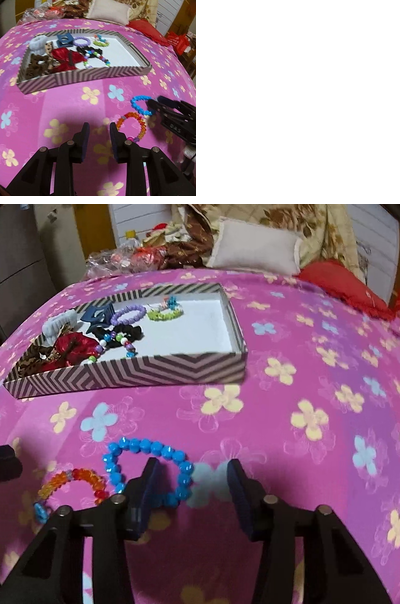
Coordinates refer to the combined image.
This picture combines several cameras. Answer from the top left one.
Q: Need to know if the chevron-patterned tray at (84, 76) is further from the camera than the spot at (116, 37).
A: Nope
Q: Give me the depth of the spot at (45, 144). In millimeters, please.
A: That's 117 mm.
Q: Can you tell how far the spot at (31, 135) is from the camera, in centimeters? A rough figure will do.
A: It's about 12 cm away.
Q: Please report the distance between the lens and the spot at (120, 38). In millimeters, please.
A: 316 mm.
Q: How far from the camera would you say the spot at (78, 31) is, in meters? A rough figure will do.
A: It's 0.27 m away.
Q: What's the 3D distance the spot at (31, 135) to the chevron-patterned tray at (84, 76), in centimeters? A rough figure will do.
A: Around 15 cm, point to point.
